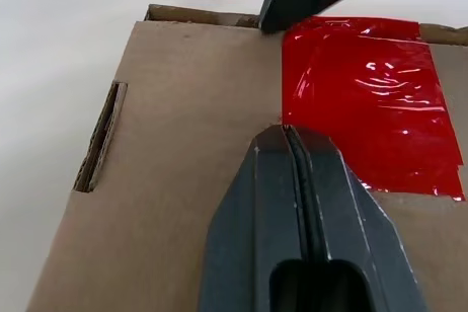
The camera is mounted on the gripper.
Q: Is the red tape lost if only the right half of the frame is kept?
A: No
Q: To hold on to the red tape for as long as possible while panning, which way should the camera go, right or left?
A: Right
